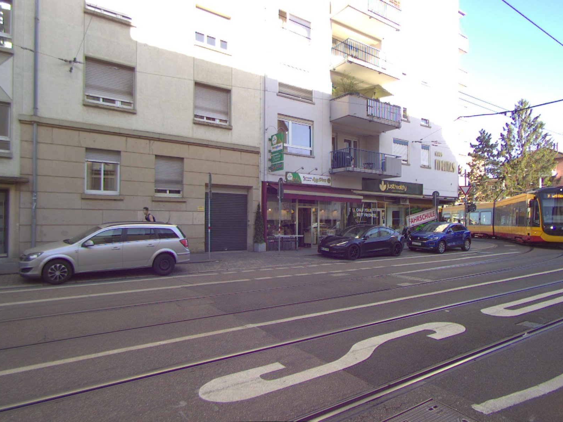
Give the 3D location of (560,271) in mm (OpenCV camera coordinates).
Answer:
(8075, 1679, 10187)

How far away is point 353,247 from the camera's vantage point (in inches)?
587

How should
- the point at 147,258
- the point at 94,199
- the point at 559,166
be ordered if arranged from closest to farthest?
1. the point at 147,258
2. the point at 94,199
3. the point at 559,166

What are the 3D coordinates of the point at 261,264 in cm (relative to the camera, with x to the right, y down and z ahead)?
(-70, 182, 1232)

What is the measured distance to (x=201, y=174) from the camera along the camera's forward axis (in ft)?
49.1

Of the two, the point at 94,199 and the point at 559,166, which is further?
the point at 559,166

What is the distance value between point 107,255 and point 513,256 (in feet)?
48.2

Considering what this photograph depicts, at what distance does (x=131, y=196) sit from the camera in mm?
13333

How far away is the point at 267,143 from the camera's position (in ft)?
55.5

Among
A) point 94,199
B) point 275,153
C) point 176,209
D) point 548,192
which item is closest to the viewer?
point 94,199

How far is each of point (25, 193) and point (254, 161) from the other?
8995mm

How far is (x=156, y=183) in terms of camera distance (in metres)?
14.0

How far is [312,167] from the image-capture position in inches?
731

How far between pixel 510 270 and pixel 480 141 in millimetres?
58197

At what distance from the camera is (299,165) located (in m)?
17.4

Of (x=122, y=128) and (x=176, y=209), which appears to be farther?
(x=176, y=209)

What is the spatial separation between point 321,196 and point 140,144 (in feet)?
29.0

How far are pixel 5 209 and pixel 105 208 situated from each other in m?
3.02

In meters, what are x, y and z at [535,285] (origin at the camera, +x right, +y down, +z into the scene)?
(5.77, 1.63, 7.98)

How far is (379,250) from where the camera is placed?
15778 millimetres

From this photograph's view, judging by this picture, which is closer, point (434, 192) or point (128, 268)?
point (128, 268)

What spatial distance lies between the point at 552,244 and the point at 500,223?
7967 millimetres

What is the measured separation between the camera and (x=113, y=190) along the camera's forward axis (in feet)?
43.2
